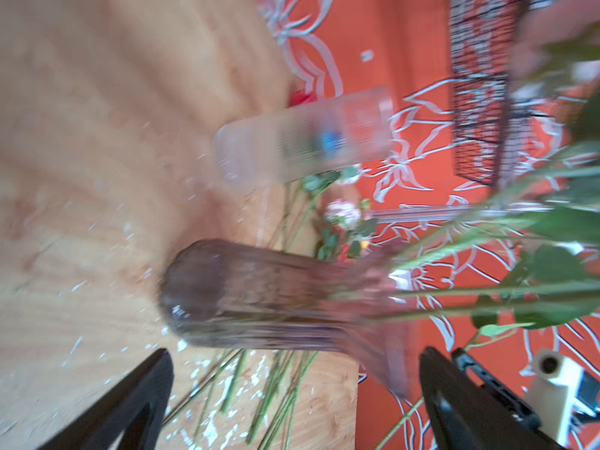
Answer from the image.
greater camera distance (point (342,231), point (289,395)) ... point (342,231)
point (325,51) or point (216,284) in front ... point (216,284)
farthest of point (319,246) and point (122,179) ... point (319,246)
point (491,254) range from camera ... 77 cm
